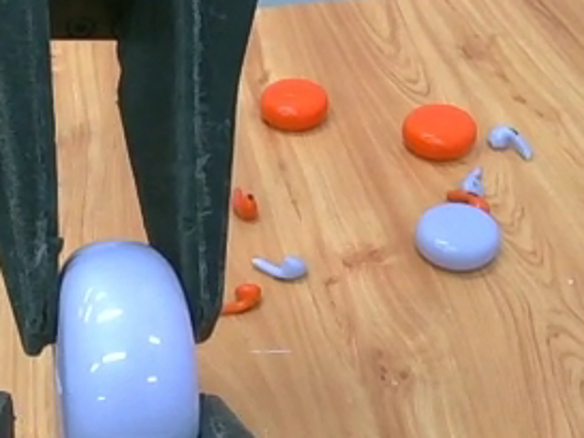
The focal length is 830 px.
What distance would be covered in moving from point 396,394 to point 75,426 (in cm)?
35.8

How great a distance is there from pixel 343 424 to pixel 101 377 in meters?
0.341

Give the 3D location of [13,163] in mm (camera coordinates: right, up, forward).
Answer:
(-42, 9, 123)

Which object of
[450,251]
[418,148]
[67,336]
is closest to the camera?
[67,336]

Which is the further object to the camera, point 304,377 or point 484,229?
point 484,229

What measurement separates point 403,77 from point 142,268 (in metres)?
0.581

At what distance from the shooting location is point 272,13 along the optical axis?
75.7cm

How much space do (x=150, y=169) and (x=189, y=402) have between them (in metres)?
0.051

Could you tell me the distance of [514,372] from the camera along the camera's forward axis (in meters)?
0.473

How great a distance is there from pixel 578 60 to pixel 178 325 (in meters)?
0.645

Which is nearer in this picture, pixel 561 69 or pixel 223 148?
pixel 223 148

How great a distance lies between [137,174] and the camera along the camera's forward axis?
16.4 centimetres

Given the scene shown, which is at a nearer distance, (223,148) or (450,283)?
(223,148)

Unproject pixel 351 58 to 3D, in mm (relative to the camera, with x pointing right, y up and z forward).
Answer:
(45, 127, 705)

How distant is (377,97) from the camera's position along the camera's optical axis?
26.16 inches

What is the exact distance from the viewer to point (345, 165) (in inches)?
23.65

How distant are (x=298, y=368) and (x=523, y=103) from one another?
12.01 inches

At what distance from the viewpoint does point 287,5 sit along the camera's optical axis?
2.517 ft

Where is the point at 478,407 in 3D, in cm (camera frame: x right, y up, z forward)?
(9.6, -10.0, 45.4)

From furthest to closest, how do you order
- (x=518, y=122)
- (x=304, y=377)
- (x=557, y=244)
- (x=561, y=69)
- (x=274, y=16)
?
(x=274, y=16) → (x=561, y=69) → (x=518, y=122) → (x=557, y=244) → (x=304, y=377)

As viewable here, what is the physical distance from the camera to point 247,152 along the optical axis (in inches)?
23.93

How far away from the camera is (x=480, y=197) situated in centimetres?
56.7

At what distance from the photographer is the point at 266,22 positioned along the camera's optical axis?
74.5 centimetres
